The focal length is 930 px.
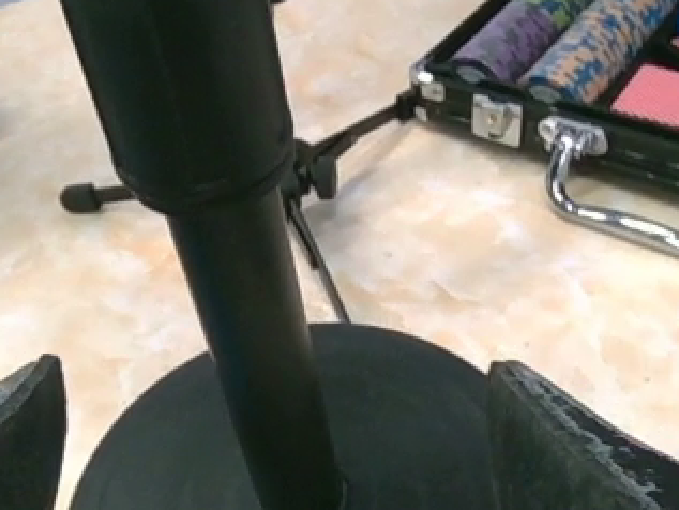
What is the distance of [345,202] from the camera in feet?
1.62

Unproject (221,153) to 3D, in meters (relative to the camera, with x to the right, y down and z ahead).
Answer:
(-0.015, -0.013, 0.119)

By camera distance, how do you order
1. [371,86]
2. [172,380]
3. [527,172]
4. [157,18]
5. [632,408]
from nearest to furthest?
[157,18]
[172,380]
[632,408]
[527,172]
[371,86]

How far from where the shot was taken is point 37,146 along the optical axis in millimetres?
560

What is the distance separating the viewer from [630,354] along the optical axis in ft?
1.32

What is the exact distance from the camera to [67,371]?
42.2 cm

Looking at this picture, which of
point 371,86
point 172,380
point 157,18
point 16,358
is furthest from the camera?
point 371,86

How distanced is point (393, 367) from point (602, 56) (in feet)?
1.15

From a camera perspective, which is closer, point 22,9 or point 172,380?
point 172,380

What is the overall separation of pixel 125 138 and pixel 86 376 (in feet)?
1.04

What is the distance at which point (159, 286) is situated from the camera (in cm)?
45.9

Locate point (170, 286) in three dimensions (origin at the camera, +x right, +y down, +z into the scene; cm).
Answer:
(-8.5, 1.5, 45.8)

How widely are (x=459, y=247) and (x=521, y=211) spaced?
1.66 inches

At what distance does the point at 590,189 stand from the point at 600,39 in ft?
0.29

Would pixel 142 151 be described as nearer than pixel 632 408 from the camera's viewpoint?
Yes

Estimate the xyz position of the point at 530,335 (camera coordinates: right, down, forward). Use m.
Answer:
(0.084, 0.036, 0.416)

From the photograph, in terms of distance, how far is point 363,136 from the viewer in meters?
0.54

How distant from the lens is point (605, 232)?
0.46m

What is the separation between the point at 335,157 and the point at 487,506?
33.4cm

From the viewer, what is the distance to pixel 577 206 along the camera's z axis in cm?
46.5

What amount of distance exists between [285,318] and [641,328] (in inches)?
12.01

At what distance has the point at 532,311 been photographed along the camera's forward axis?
1.398 feet
